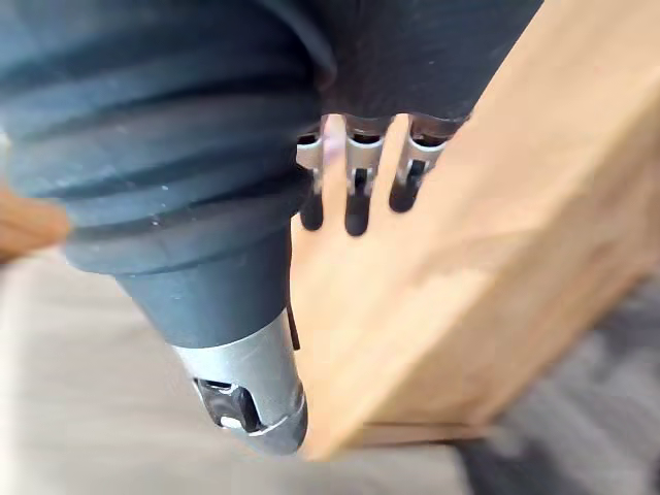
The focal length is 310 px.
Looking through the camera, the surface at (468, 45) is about 2.7in away.
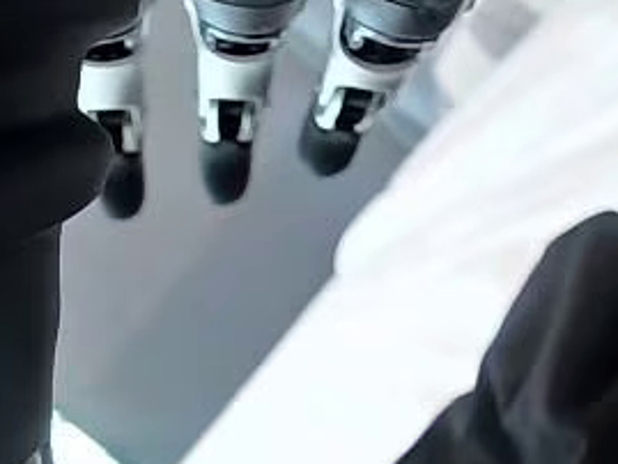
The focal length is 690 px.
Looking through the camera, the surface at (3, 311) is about 2.5in away.
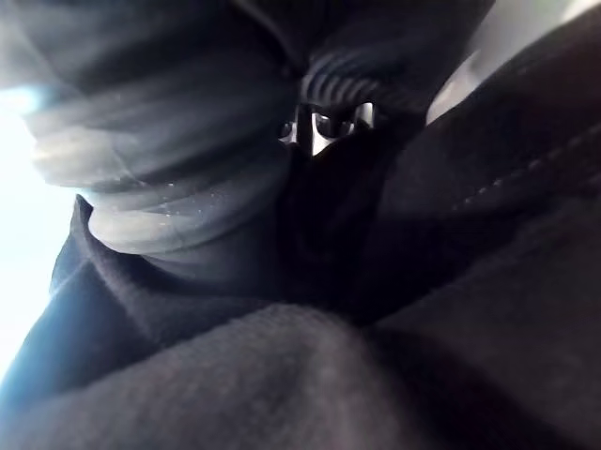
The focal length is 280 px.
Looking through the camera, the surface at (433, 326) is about 1.6in away.
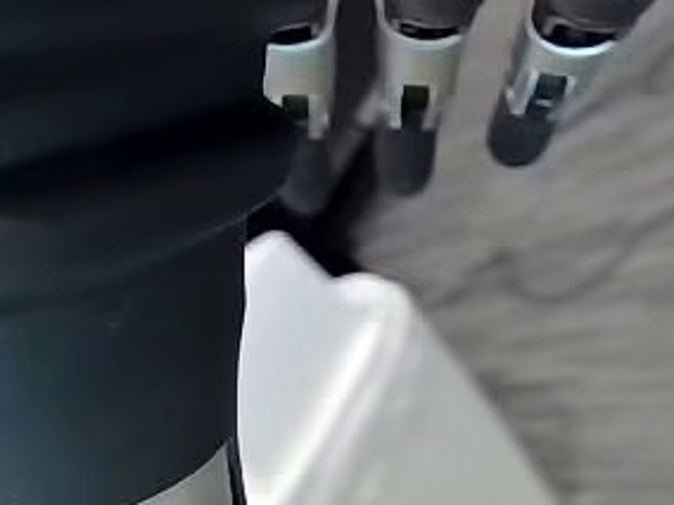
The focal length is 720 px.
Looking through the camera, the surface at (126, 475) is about 2.8in away.
